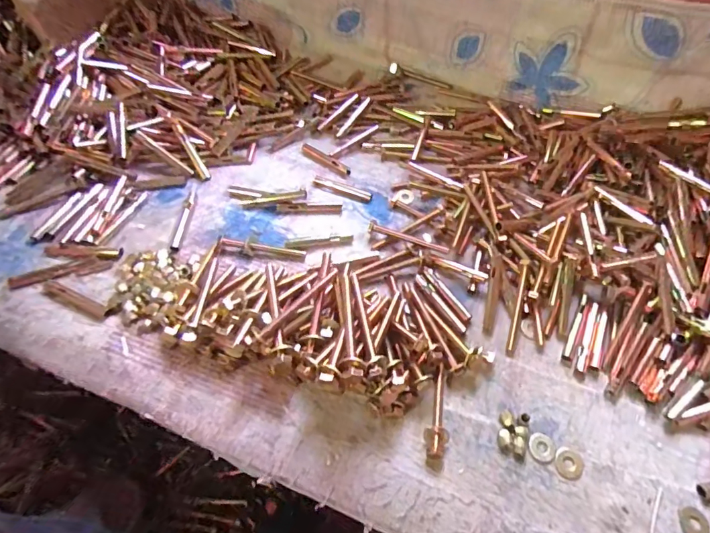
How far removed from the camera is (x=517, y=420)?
16.23 inches

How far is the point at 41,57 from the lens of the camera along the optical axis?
64.7 centimetres

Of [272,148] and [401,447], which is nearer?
[401,447]

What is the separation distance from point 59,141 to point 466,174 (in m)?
0.55

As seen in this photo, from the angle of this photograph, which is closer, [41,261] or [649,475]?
[649,475]

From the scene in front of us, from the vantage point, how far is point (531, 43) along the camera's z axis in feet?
1.92

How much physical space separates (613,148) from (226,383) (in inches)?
22.53

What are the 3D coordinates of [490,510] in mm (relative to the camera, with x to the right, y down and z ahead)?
(118, 209, 374)

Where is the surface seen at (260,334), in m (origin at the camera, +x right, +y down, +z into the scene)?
(-0.084, 0.061, 0.410)

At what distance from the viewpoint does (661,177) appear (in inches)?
19.35

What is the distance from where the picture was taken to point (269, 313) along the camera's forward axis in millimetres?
437

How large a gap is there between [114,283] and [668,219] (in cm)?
63.6

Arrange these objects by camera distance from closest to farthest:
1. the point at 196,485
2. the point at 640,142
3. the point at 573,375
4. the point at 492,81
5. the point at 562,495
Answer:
the point at 562,495, the point at 573,375, the point at 640,142, the point at 492,81, the point at 196,485

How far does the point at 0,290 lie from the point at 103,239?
10.9cm

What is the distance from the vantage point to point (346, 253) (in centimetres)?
53.4

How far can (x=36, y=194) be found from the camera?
600 mm

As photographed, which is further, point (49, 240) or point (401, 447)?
point (49, 240)

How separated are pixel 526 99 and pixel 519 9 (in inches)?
5.39

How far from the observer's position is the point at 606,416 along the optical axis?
0.41 metres

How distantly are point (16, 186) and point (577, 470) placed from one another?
741 mm

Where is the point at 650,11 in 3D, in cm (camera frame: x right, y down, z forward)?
(36.6, -31.6, 47.3)

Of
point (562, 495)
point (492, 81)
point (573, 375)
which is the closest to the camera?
point (562, 495)

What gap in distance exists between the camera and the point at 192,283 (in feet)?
1.63
